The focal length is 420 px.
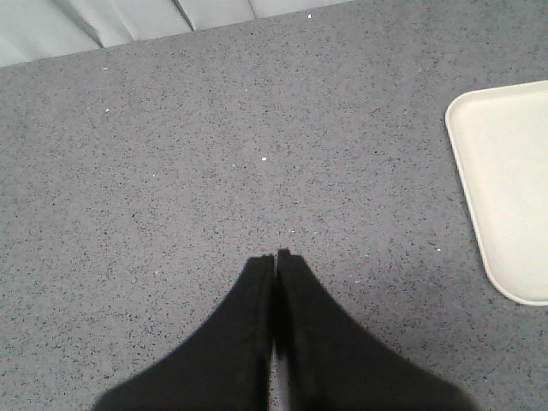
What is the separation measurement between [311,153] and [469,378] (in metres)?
0.255

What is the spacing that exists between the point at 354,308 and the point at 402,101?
23.6 cm

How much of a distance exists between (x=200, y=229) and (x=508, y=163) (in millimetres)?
315

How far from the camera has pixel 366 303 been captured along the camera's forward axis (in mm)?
378

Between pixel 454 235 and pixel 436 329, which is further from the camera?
pixel 454 235

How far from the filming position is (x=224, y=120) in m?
0.512

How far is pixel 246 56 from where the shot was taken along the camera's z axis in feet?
1.819

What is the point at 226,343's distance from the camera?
0.075m

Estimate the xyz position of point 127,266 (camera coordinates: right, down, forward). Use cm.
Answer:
(-15.6, 8.5, 44.6)

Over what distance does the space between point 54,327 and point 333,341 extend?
0.442m

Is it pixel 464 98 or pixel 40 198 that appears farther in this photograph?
pixel 40 198

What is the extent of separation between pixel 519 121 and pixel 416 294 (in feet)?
0.685

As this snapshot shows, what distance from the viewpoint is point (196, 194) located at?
470 millimetres

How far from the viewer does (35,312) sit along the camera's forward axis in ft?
1.459

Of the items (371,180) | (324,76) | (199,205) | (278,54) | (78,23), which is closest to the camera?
(371,180)

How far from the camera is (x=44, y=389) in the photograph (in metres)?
0.404

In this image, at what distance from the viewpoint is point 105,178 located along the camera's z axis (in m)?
0.508

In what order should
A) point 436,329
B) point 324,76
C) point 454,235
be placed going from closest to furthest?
point 436,329 < point 454,235 < point 324,76

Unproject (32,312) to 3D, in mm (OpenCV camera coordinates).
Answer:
(-254, 132, 445)

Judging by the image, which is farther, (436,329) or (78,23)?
(78,23)

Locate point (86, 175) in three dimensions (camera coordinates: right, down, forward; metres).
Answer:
(-0.230, -0.013, 0.515)

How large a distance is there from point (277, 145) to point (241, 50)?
0.539 ft

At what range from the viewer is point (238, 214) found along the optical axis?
447 mm
